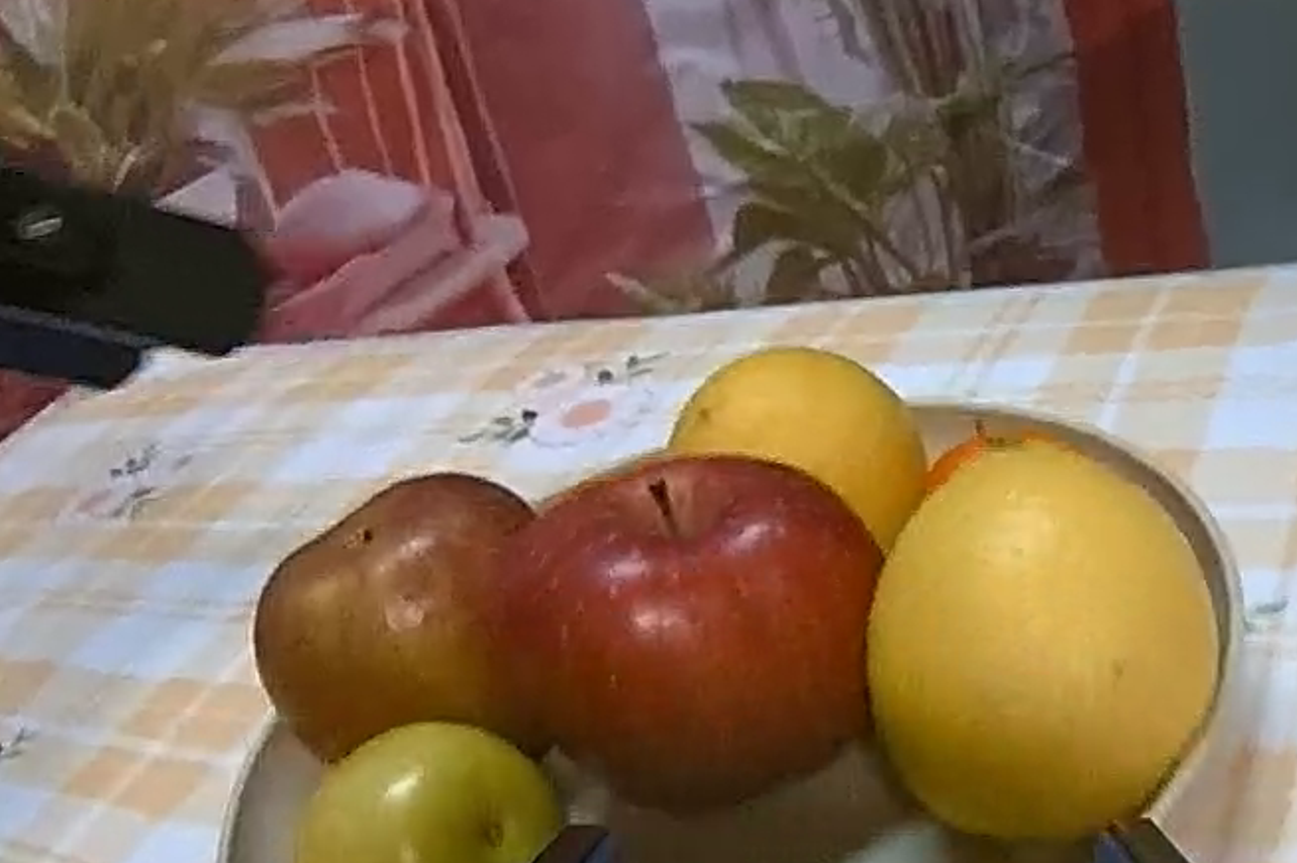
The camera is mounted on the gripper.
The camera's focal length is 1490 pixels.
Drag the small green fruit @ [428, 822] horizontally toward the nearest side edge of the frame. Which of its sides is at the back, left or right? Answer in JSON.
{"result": "right"}

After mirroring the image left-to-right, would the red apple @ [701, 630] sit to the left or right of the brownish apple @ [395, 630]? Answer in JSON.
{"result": "left"}

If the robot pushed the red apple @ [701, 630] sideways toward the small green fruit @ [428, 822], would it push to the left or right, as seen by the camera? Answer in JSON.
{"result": "left"}

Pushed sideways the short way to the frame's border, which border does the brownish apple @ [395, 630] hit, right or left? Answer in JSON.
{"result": "left"}

